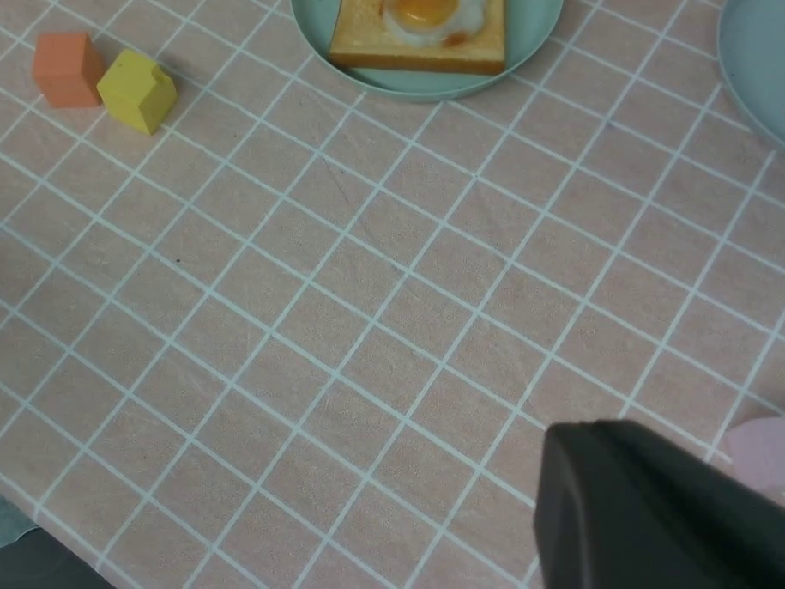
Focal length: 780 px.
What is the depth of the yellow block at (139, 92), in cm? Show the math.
True size ≈ 4.7 cm
Edge pixels: (107, 71), (167, 112)
Size in pixels = sqrt((167 - 107)^2 + (112 - 71)^2) = 73 px
Distance = focal length * true size / size in pixels = 780 * 4.7 / 73 = 50.2 cm
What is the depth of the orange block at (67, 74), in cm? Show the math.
True size ≈ 4.9 cm
Edge pixels: (66, 32), (69, 106)
Size in pixels = sqrt((69 - 66)^2 + (106 - 32)^2) = 74 px
Distance = focal length * true size / size in pixels = 780 * 4.9 / 74 = 51.6 cm
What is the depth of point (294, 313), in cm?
47.9
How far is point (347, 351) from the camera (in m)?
0.467
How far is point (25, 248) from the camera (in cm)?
51.4
